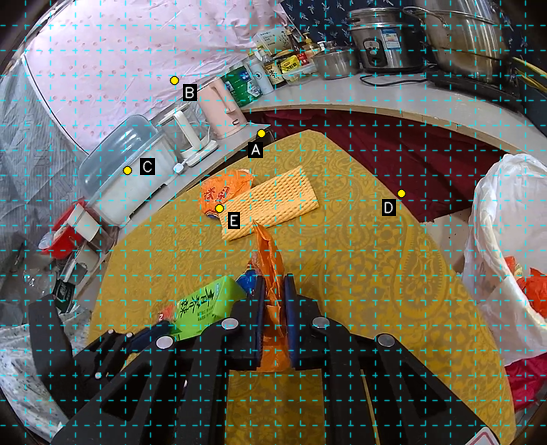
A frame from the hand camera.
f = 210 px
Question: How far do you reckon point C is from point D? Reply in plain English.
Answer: Straight-line distance, point C to point D: 918 mm.

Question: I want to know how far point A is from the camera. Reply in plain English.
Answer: Point A sits 676 mm from the camera.

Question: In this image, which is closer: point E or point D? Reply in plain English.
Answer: When point E and point D are compared by distance to the camera, the closer is point E.

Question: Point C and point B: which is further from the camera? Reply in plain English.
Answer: Comparing point B and point C, the more distant object is point B.

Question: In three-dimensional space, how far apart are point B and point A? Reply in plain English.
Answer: The estimated distance from point A to point B is 514 mm.

